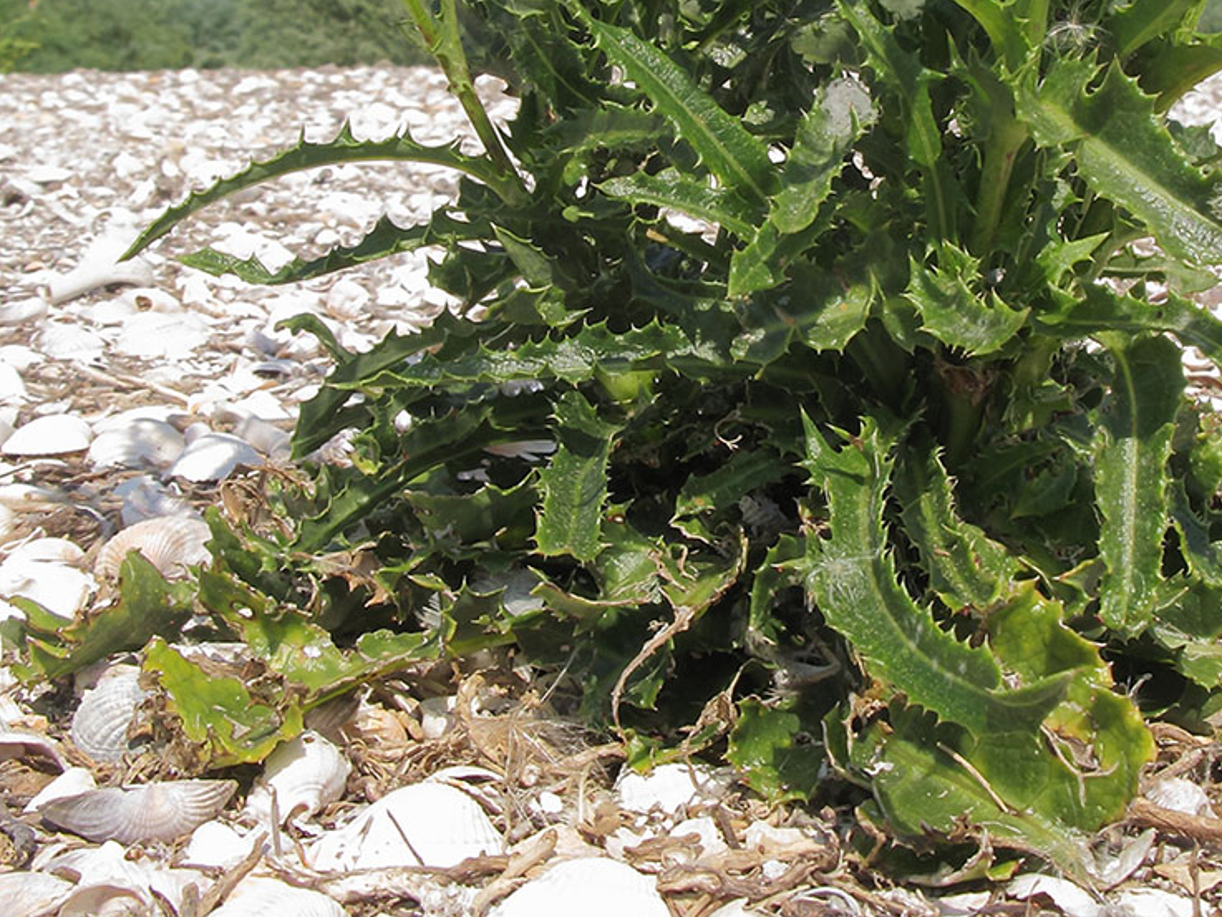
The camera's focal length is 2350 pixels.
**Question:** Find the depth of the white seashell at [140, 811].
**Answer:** About 430mm

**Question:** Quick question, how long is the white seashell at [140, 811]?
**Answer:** About 35mm

